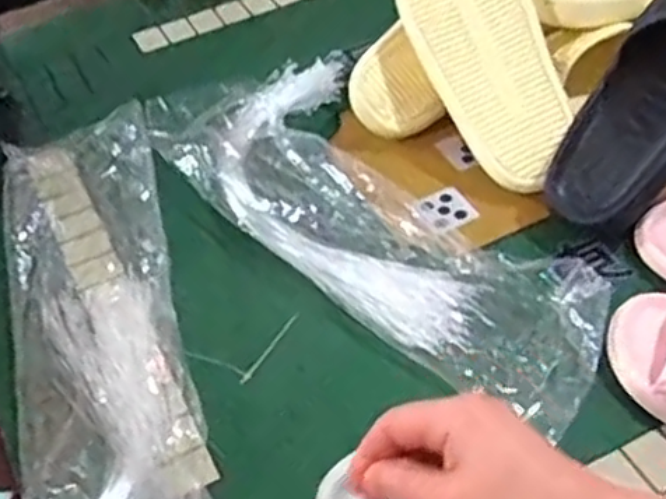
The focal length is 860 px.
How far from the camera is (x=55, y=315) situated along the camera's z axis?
66.8 centimetres

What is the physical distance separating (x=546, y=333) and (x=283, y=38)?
52.6 cm

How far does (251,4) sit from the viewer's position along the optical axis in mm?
956

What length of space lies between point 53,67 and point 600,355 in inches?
24.83

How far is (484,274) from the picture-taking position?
0.615 metres

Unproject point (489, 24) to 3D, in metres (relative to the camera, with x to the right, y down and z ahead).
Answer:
(0.130, -0.185, 0.728)

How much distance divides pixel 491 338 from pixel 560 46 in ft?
1.034

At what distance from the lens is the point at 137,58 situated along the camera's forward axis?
924 mm

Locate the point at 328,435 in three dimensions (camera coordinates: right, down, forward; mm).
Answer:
(-3, 124, 561)

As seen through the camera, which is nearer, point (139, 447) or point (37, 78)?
point (139, 447)

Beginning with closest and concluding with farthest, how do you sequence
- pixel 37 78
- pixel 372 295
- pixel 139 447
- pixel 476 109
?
pixel 139 447 → pixel 372 295 → pixel 476 109 → pixel 37 78

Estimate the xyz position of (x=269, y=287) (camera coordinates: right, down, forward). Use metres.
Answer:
(-0.048, 0.030, 0.662)

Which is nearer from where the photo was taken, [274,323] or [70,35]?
[274,323]

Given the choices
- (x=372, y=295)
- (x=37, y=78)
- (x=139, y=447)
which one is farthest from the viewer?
(x=37, y=78)

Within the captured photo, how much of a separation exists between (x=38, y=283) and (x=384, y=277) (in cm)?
26.8

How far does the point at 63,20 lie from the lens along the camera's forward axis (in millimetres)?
961

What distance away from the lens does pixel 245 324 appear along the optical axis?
64.0cm

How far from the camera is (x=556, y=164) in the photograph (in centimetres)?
69.6

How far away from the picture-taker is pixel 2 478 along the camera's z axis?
583 millimetres

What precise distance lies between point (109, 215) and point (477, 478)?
456 mm

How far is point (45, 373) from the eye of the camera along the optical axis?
2.062ft

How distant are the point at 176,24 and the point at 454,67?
35.0cm
